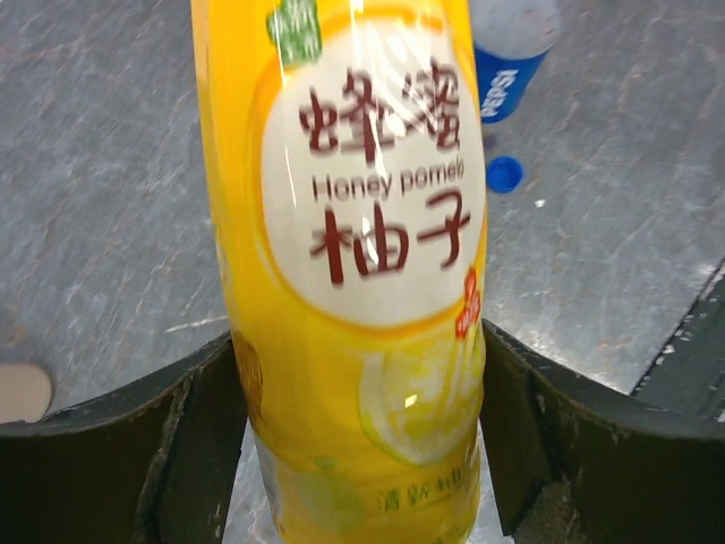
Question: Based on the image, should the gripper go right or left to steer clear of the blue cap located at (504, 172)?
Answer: Left

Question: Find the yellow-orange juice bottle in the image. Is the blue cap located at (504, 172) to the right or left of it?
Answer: Right

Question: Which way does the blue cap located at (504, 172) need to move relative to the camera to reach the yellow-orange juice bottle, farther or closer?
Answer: Closer

